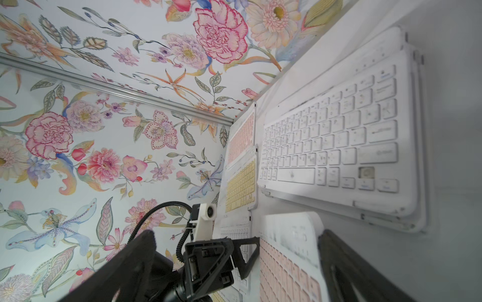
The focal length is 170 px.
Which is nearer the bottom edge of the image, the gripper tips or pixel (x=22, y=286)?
Pixel (x=22, y=286).
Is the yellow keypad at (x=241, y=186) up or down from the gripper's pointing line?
Down.
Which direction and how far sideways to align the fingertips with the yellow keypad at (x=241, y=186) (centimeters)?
1.4 centimeters right.
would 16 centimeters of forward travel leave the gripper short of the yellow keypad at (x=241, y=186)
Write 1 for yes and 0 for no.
1
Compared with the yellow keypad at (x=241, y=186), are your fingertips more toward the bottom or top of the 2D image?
Bottom.
